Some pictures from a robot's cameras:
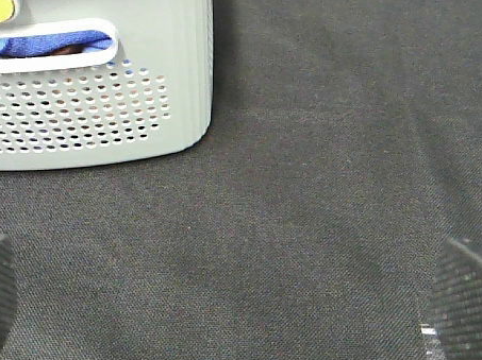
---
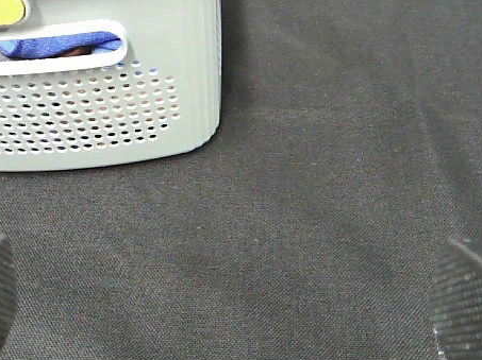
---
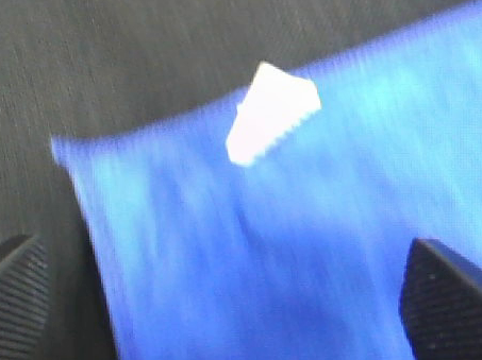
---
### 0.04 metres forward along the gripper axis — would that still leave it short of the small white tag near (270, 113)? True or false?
true

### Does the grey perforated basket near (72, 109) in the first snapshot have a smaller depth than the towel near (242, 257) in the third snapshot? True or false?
false

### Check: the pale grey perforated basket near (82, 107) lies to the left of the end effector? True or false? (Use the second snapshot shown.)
true

